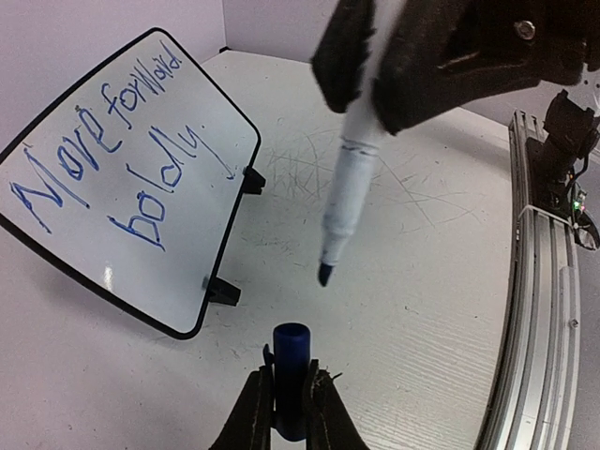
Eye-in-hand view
[request] Tell me the distance between the scuffed white tabletop seen at 422,282 and pixel 43,91.
[reply] 65.2 cm
[request] Depth-wise, the scuffed white tabletop seen at 422,282 or the blue cap seen at 292,346: which comes first?
[reply] the blue cap
[request] Which is the far one, pixel 149,320 or the white marker seen at 352,187?
[reply] pixel 149,320
